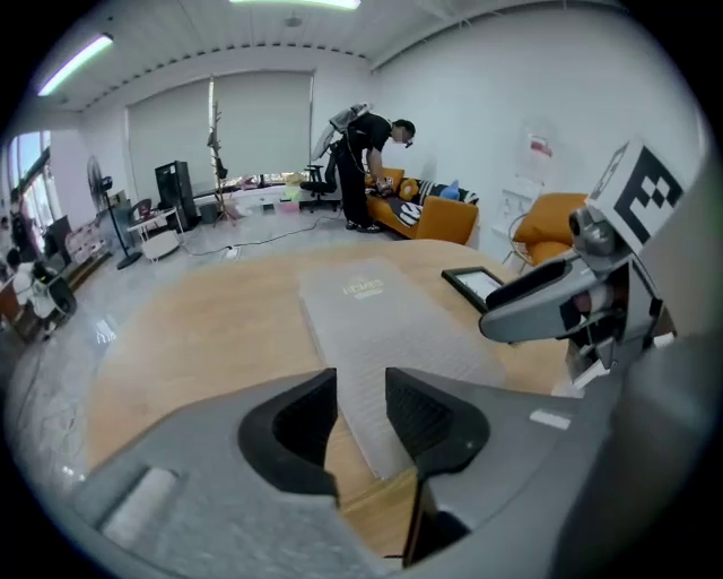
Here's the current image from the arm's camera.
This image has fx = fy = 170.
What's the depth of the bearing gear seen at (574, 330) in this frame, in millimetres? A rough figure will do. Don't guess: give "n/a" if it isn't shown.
n/a
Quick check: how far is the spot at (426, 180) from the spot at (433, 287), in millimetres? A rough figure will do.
2008
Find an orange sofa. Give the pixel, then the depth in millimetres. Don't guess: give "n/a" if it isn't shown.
(436, 214), 1159 mm
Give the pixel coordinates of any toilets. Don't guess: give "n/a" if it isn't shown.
n/a
